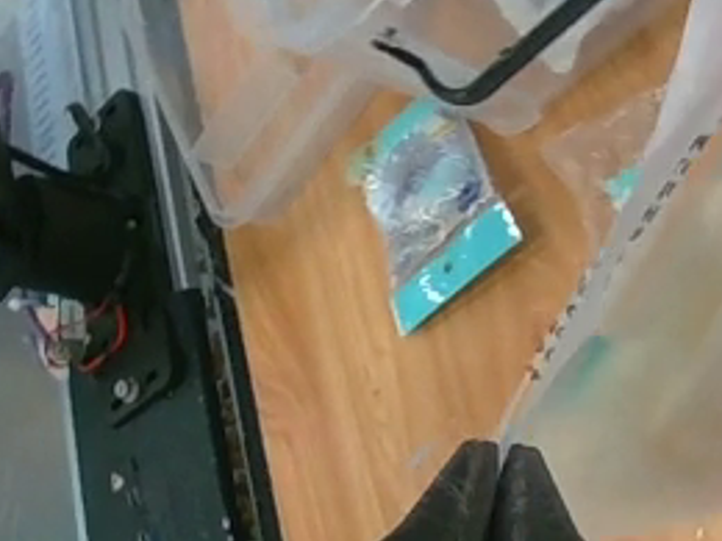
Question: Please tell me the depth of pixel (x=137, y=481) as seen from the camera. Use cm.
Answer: 60.8 cm.

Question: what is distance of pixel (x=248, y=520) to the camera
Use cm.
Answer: 55.4 cm.

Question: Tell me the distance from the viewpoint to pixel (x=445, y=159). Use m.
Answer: 0.464 m.

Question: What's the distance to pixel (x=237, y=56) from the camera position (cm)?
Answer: 61.8 cm.

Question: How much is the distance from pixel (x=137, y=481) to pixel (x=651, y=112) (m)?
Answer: 0.353 m.

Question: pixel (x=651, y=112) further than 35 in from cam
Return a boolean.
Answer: False

